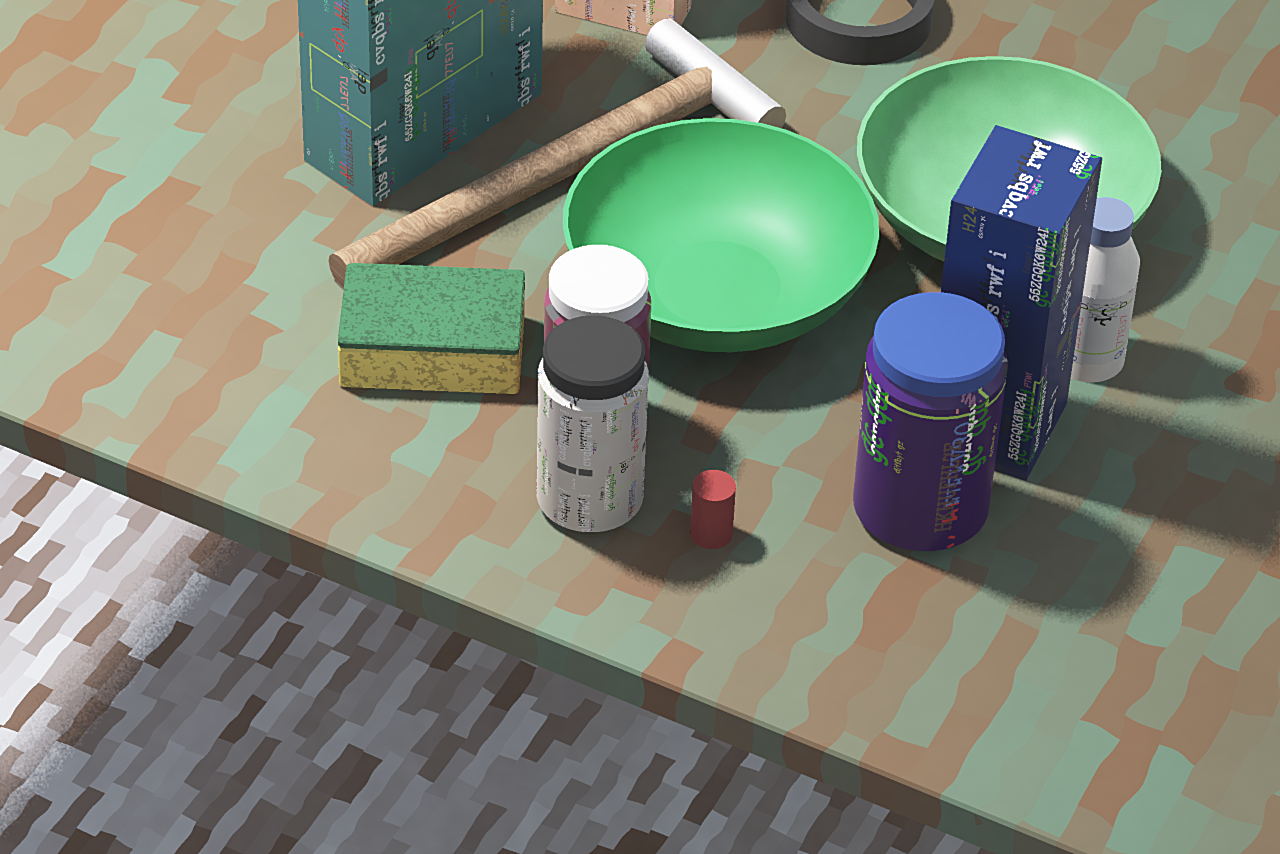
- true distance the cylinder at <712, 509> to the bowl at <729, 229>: 0.3 meters
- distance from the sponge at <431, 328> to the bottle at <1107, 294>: 0.4 meters
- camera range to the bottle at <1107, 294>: 2.4 meters
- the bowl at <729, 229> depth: 2.5 meters
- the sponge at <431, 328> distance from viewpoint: 2.4 meters
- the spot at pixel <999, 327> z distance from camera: 2.3 meters
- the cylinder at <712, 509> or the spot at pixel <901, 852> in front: The cylinder at <712, 509>
